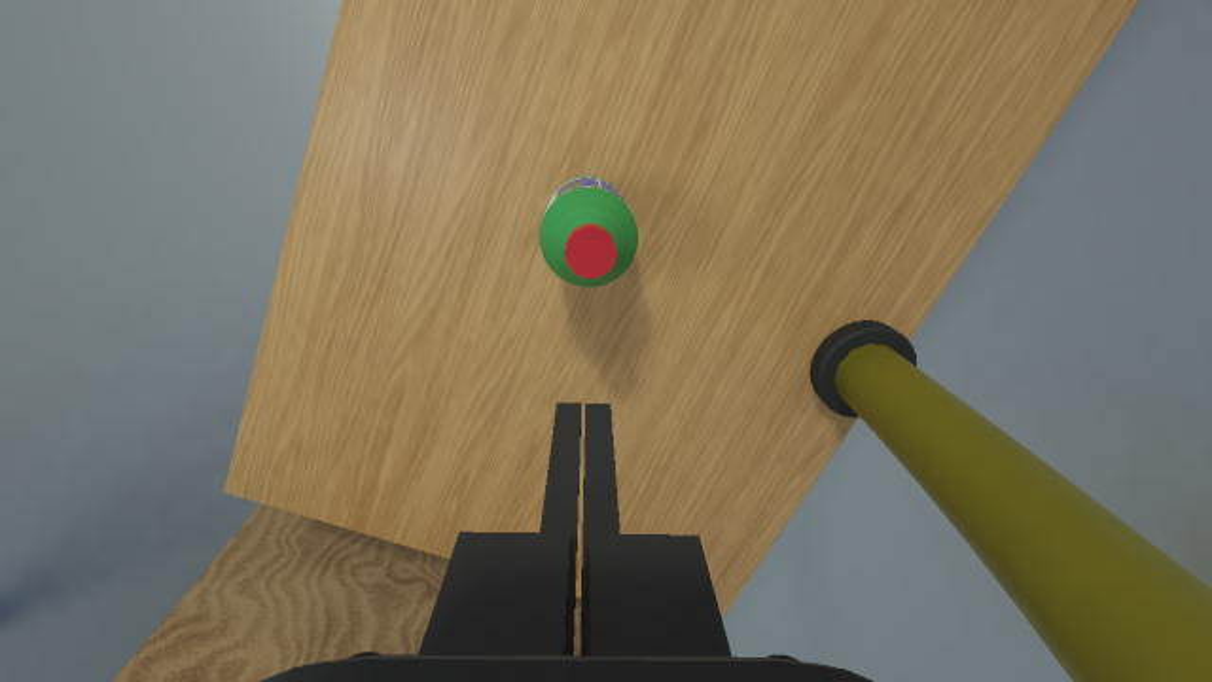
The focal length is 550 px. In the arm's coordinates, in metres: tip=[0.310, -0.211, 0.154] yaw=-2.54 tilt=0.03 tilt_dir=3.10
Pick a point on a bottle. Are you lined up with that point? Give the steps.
Bottle: pixel (588, 239)
Spot straight below the gripper: (579, 241)
Offset right in the image ≈ 0.005 m
Offset up in the image ≈ 0.002 m
Image right, in the arm's axes = (cos(yaw), sin(yaw)) = (cos(-2.54), sin(-2.54)) = (-0.824, -0.566)
Image up, in the arm's axes = (-sin(yaw), cos(yaw)) = (0.566, -0.824)
Move = offset right × image right + offset up × image up = 0.005 × (-0.824, -0.566) + 0.002 × (0.566, -0.824) = (-0.003, -0.004) m
Goal = tip + move = (0.310, -0.211) + (-0.003, -0.004) = (0.307, -0.215) m
Length of the move = √((-0.003)² + (-0.004)²) = 0.005 m
Lined up (within 0.02 m)? 0.005 < 0.02, so yes
